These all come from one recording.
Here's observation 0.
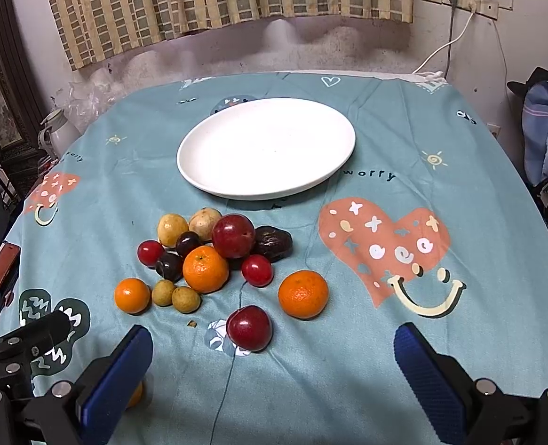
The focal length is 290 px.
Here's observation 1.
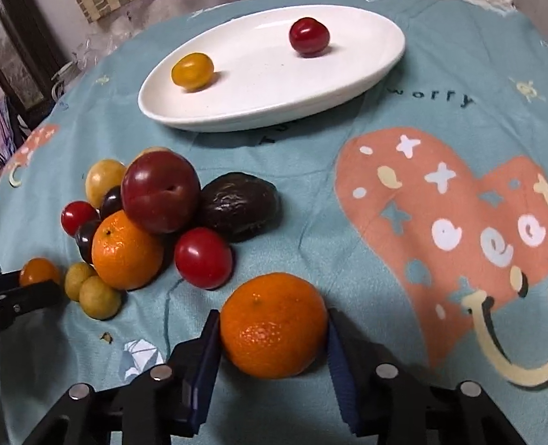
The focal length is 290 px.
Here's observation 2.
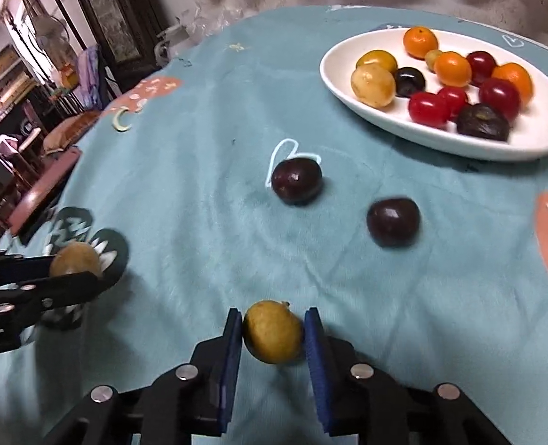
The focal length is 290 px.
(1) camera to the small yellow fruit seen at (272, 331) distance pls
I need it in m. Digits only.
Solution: 0.111
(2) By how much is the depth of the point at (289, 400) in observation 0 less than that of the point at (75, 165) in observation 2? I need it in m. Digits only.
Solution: 0.111
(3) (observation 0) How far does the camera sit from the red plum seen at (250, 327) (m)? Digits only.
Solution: 0.223
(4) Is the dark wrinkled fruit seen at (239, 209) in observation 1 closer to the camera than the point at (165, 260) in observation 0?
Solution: Yes.
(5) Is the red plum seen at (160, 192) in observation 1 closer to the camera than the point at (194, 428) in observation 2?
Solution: No.
